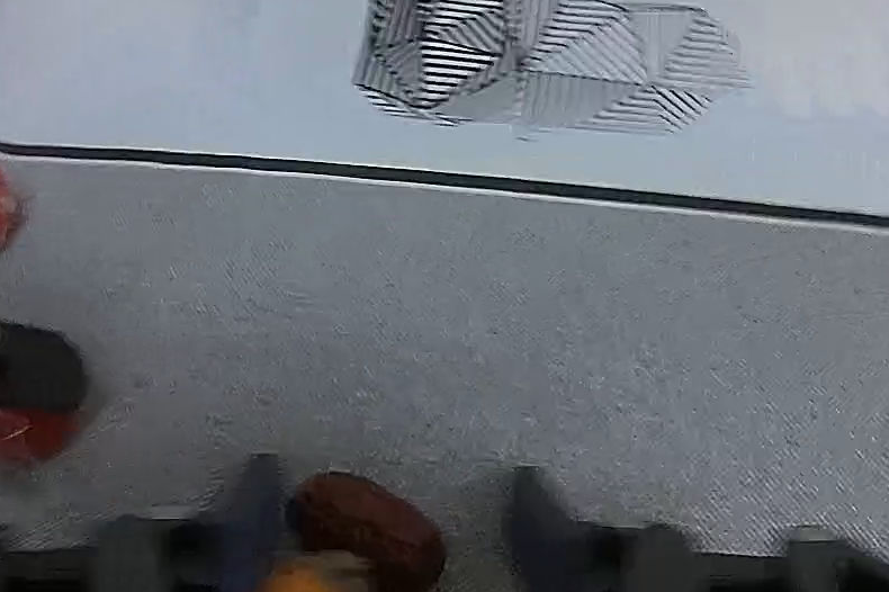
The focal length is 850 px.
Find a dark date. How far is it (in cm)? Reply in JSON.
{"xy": [371, 536], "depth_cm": 16.0}
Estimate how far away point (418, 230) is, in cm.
23.1
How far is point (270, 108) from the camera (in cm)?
27.0
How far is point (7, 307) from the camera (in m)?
0.23
